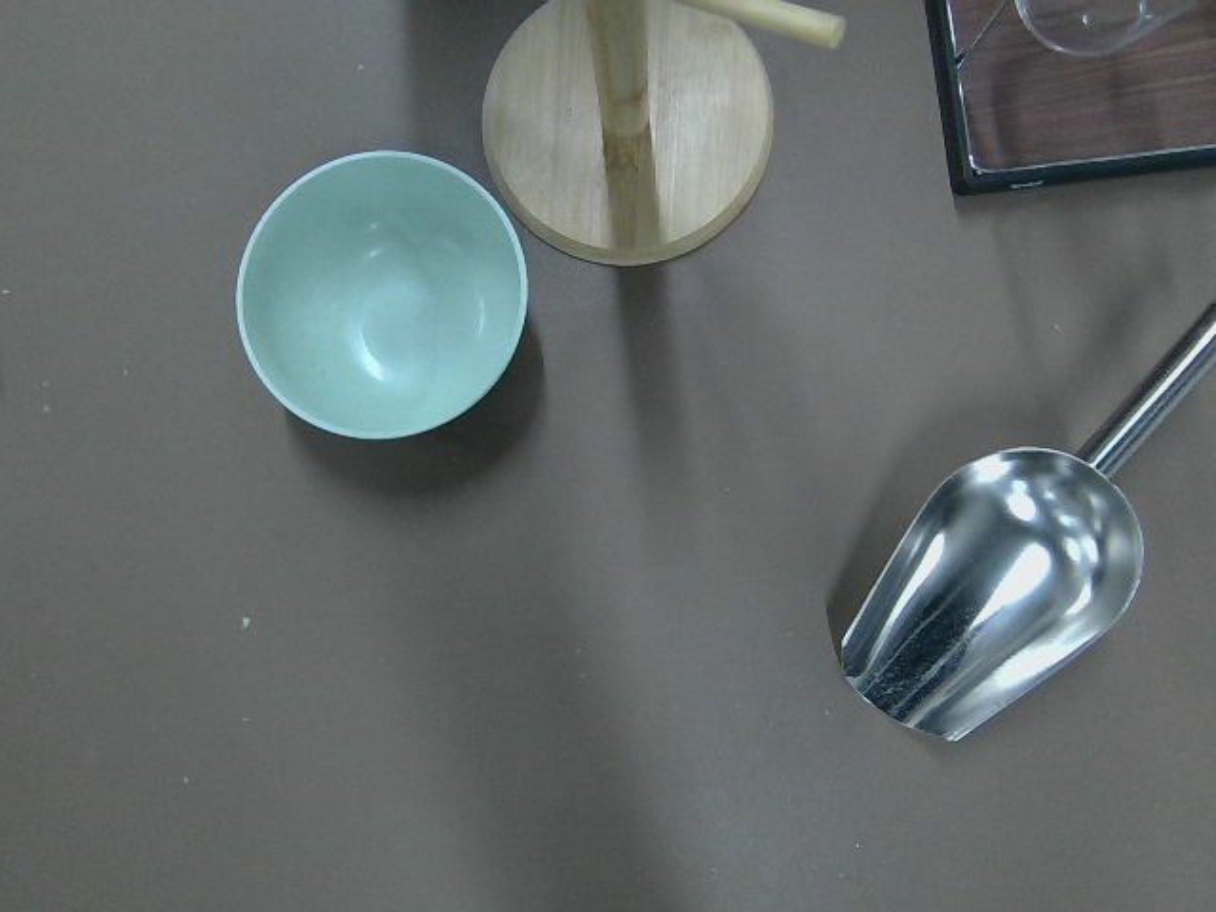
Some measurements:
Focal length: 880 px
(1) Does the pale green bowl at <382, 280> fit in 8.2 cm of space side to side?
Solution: No
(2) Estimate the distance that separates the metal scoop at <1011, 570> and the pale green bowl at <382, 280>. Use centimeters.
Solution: I'd say 33.6 cm.
